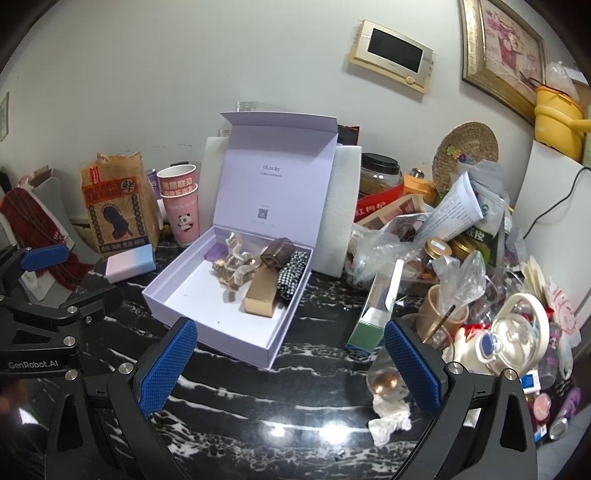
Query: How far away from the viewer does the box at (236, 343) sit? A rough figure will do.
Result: 0.27 metres
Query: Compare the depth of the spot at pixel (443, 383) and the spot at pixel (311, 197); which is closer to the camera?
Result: the spot at pixel (443, 383)
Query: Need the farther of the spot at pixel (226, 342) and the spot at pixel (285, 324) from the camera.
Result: the spot at pixel (285, 324)
